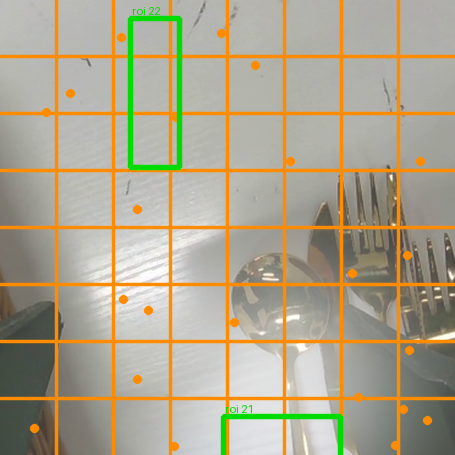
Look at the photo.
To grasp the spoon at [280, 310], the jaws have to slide right.
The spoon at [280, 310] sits 0.193 m from the camera.
